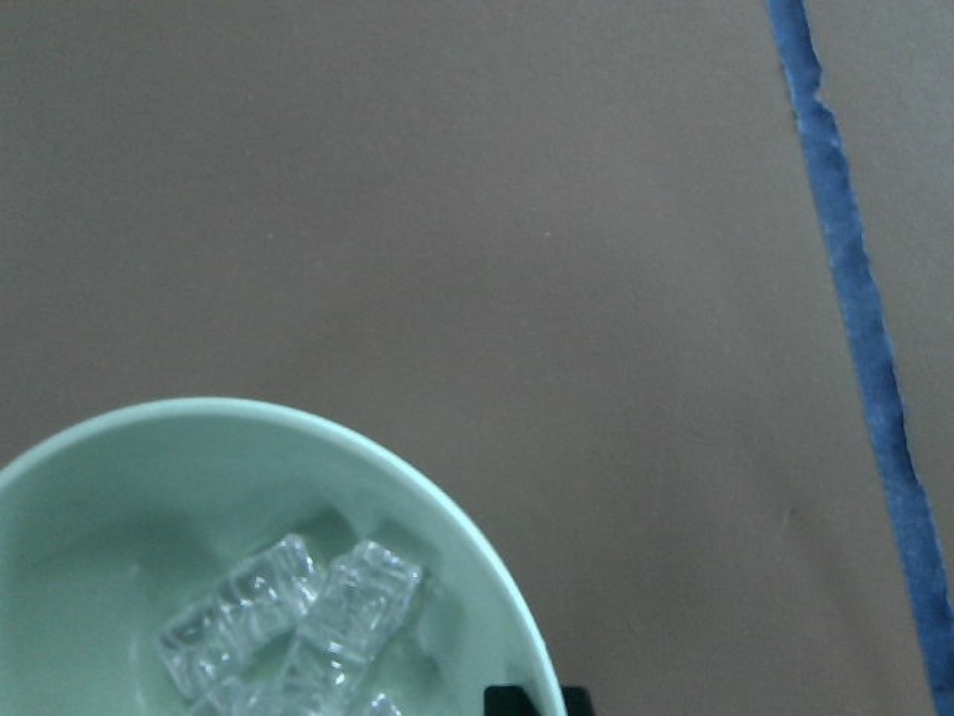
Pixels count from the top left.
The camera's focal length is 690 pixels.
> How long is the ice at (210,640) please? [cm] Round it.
4 cm
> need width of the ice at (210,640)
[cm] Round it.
2 cm
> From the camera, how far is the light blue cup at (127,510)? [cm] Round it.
15 cm
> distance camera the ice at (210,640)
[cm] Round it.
16 cm
